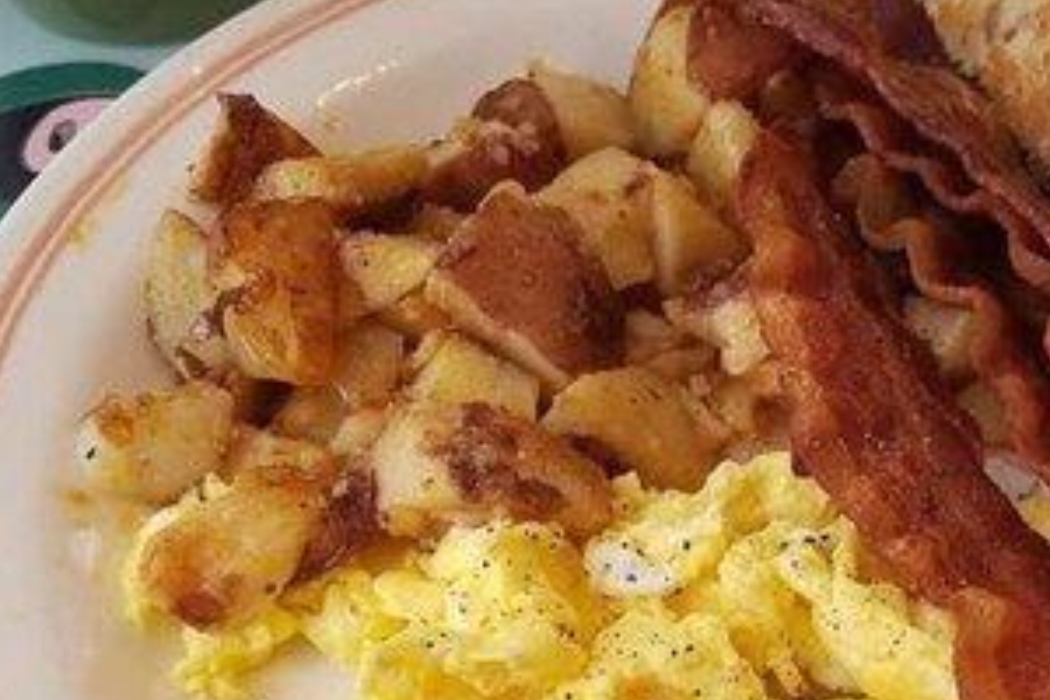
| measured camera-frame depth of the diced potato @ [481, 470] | 17 inches. |
